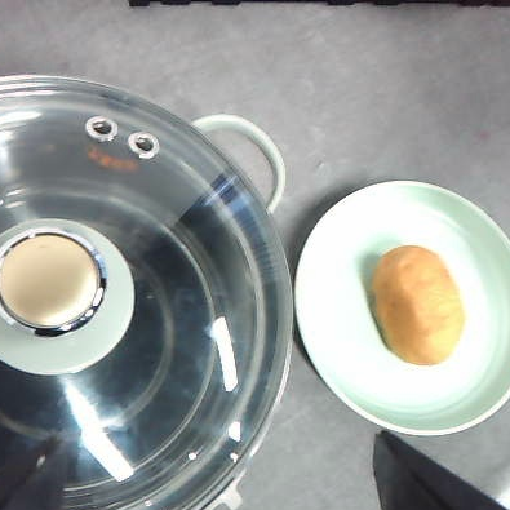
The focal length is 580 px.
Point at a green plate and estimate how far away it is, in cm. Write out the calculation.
Pixel: (442, 399)
Edges: (324, 216), (506, 399)
Size in the image = √((506 − 324)² + (399 − 216)²) = 258 px
Real size ≈ 20.6 cm
Depth = focal length × real size ÷ size in the image = 580 × 20.6 ÷ 258 = 46.3 cm
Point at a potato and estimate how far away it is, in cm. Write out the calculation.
Pixel: (420, 310)
Edges: (401, 247), (433, 363)
Size in the image = √((433 − 401)² + (363 − 247)²) = 120 px
Real size ≈ 9.2 cm
Depth = focal length × real size ÷ size in the image = 580 × 9.2 ÷ 120 = 44.5 cm
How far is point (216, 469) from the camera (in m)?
0.30
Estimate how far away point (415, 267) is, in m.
0.44
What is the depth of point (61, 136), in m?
0.32
